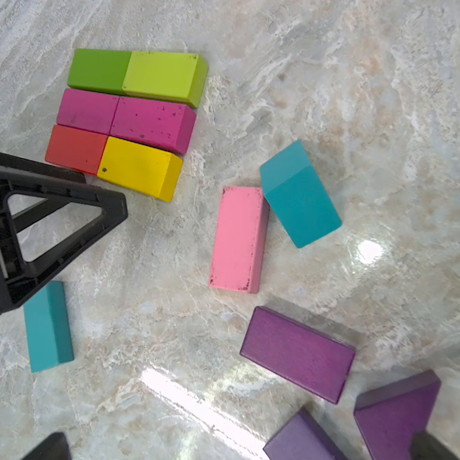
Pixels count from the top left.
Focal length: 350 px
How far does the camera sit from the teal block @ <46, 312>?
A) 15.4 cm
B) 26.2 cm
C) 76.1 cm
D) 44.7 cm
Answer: B)
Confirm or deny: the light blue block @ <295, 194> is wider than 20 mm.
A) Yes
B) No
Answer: A)
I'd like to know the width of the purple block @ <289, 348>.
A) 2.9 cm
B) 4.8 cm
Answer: A)
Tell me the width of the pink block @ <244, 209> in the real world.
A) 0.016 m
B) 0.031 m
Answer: B)
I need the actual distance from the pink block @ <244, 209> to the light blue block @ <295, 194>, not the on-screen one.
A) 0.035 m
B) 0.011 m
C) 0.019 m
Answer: A)
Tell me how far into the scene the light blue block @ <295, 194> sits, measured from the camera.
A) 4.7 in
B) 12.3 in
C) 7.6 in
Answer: C)
